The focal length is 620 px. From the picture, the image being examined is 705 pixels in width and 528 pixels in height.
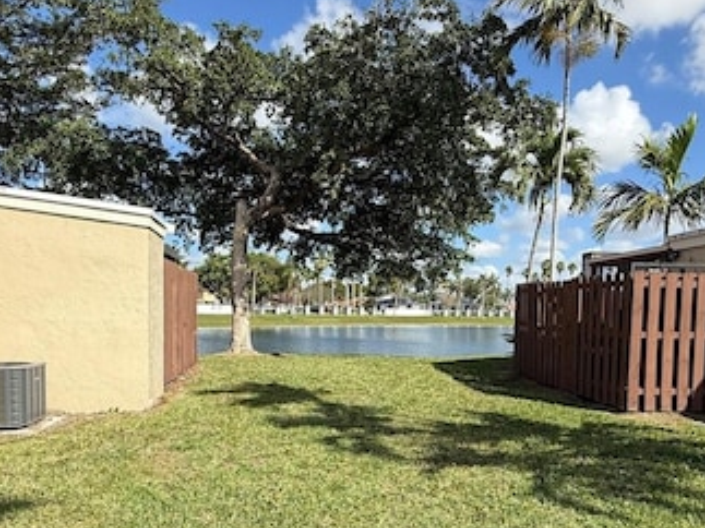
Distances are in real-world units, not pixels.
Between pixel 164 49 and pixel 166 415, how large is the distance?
10.2 metres

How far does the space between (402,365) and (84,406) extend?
7.54 metres

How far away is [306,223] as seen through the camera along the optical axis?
18.2m

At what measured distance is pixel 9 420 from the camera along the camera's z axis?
6812 millimetres

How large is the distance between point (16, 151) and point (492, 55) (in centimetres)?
1157

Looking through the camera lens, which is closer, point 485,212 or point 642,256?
point 642,256

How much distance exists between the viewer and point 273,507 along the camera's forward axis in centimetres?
422

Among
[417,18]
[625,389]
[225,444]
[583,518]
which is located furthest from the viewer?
[417,18]

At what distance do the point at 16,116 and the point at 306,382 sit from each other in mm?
11549

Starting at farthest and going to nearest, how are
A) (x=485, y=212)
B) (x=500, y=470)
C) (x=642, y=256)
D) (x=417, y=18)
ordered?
(x=485, y=212) > (x=417, y=18) > (x=642, y=256) > (x=500, y=470)

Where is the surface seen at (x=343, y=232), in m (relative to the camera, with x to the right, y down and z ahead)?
(-0.18, -0.80, 18.07)

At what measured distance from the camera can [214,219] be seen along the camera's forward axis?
18057mm

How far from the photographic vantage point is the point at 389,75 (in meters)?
14.2

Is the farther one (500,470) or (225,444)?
(225,444)

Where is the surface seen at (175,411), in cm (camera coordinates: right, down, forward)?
(-219, 188, 777)

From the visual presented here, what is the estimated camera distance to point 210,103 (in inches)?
619

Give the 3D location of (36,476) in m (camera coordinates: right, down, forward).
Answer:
(-2.54, 1.74, 5.01)

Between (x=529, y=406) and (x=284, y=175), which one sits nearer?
(x=529, y=406)

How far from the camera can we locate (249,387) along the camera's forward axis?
994 cm

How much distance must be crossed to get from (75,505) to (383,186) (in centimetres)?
1350

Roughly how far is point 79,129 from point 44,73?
1.81 metres

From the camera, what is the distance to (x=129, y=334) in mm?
7881

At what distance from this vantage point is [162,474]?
507cm
